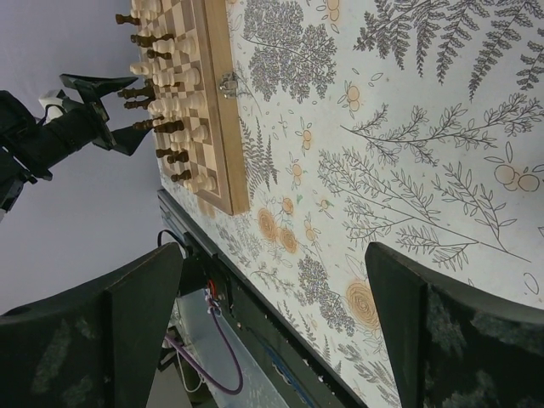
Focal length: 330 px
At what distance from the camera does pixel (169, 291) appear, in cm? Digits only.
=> 13.5
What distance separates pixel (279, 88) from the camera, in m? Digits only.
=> 0.291
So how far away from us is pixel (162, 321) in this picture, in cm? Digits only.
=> 12.7
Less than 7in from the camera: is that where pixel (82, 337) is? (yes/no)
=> Yes.
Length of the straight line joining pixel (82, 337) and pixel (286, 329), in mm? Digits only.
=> 368
